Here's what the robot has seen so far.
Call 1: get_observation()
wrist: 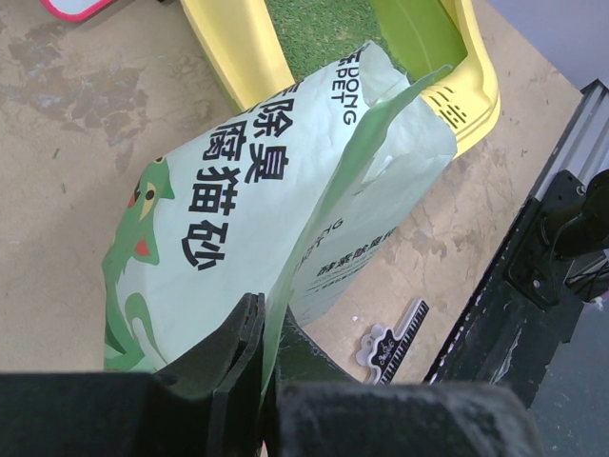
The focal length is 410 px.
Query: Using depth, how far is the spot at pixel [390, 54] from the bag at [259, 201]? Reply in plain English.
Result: Measured in 3D, the distance from the spot at pixel [390, 54] to the bag at [259, 201] is 39.7 centimetres.
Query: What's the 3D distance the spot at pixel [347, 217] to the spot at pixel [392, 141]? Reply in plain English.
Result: The 3D distance between the spot at pixel [347, 217] and the spot at pixel [392, 141] comes to 4.1 centimetres.
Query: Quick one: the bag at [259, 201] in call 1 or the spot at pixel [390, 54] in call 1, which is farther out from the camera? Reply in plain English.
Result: From the camera's viewpoint, the farther of the spot at pixel [390, 54] in call 1 and the bag at [259, 201] in call 1 is the spot at pixel [390, 54] in call 1.
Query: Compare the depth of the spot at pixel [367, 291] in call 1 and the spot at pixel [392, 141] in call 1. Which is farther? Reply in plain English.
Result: Between the spot at pixel [367, 291] in call 1 and the spot at pixel [392, 141] in call 1, the greater distance from the camera belongs to the spot at pixel [367, 291] in call 1.
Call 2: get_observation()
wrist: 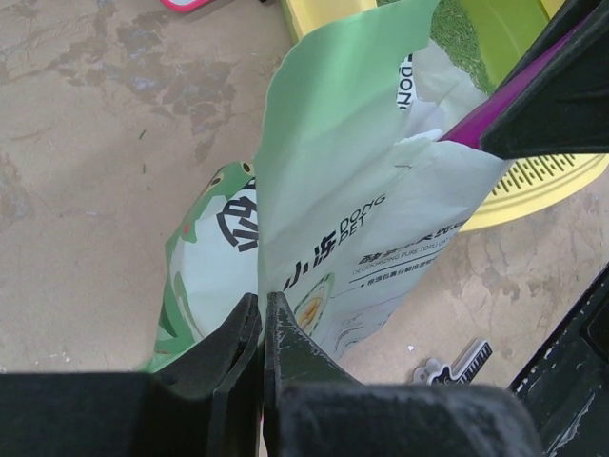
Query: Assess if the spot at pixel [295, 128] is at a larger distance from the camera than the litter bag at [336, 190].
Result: no
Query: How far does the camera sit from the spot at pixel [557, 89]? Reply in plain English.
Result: The z-distance from the camera to the spot at pixel [557, 89] is 15.6 centimetres.
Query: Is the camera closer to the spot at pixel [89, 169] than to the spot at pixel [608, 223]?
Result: yes
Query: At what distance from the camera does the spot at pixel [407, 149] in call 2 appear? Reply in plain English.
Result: The spot at pixel [407, 149] in call 2 lies at roughly 17.8 centimetres from the camera.
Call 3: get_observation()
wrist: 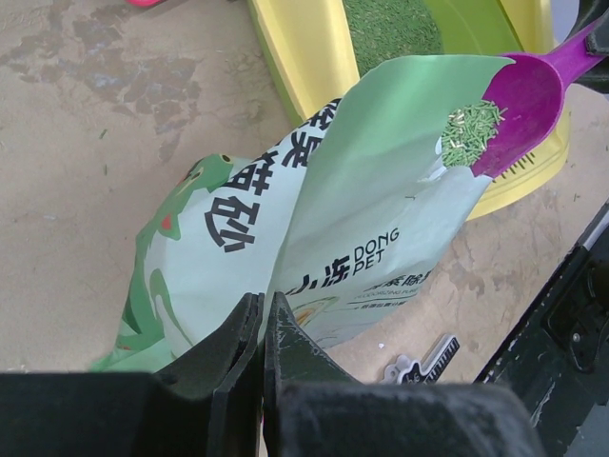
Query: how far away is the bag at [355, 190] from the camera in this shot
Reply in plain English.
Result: From the look of it, the bag at [355, 190] is 16.7 centimetres from the camera.
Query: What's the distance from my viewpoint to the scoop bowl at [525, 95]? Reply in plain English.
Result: In camera coordinates, the scoop bowl at [525, 95] has a depth of 24.9 centimetres.
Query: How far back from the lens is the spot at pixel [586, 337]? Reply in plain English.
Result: The camera depth at the spot at pixel [586, 337] is 47.2 centimetres.
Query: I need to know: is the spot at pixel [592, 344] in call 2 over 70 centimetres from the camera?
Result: no
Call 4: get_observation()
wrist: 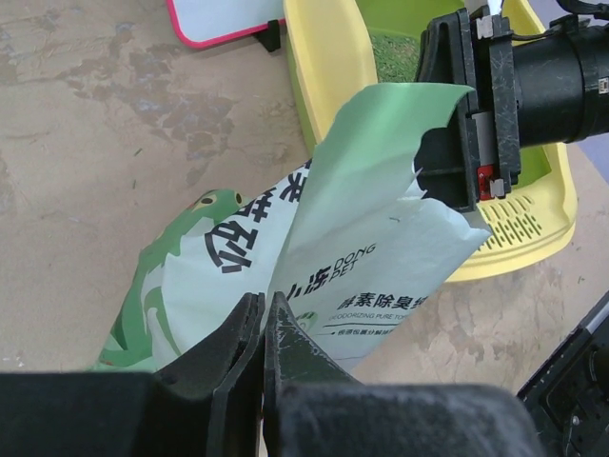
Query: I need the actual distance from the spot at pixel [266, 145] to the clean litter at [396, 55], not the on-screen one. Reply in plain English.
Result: Measured in 3D, the distance from the spot at pixel [266, 145] to the clean litter at [396, 55] is 24.5 centimetres.
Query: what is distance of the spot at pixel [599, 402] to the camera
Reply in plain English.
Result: From the lens, the spot at pixel [599, 402] is about 47.0 centimetres away.
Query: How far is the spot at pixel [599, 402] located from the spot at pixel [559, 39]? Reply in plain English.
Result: distance from the spot at pixel [599, 402] to the spot at pixel [559, 39] is roughly 44.1 centimetres
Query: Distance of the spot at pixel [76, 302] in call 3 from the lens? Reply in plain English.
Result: The distance between the lens and the spot at pixel [76, 302] in call 3 is 32.1 centimetres.
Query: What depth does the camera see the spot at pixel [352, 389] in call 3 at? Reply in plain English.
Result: The spot at pixel [352, 389] in call 3 sits 3.3 centimetres from the camera.
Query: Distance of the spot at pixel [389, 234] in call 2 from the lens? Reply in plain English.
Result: The camera sees the spot at pixel [389, 234] in call 2 at a depth of 20.9 centimetres.
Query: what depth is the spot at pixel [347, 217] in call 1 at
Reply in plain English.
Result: The camera depth at the spot at pixel [347, 217] in call 1 is 20.2 centimetres.
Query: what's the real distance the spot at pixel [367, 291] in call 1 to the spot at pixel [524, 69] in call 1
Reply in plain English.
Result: Straight-line distance, the spot at pixel [367, 291] in call 1 to the spot at pixel [524, 69] in call 1: 44.1 centimetres.
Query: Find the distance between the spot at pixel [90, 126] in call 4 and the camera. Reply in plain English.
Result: Measured from the camera, the spot at pixel [90, 126] in call 4 is 38.1 centimetres away.
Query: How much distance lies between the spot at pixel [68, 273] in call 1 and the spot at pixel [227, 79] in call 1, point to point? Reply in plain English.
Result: A string stretched from the spot at pixel [68, 273] in call 1 to the spot at pixel [227, 79] in call 1 would measure 21.6 centimetres.
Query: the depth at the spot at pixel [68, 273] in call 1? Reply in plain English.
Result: The image puts the spot at pixel [68, 273] in call 1 at a depth of 34.1 centimetres.
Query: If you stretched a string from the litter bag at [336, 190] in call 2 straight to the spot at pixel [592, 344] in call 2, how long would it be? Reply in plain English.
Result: The segment joining the litter bag at [336, 190] in call 2 and the spot at pixel [592, 344] in call 2 has a length of 43.3 centimetres.
